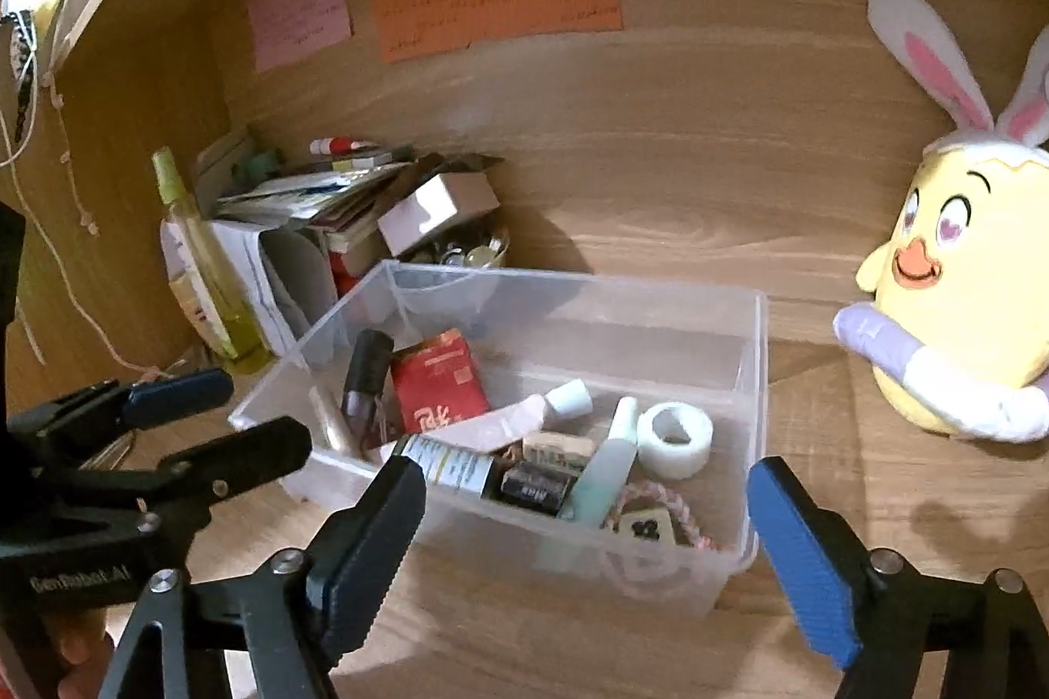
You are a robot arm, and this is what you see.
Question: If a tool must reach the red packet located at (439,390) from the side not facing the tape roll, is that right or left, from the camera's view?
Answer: Left.

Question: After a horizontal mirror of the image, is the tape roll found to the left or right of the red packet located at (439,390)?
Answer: Left.

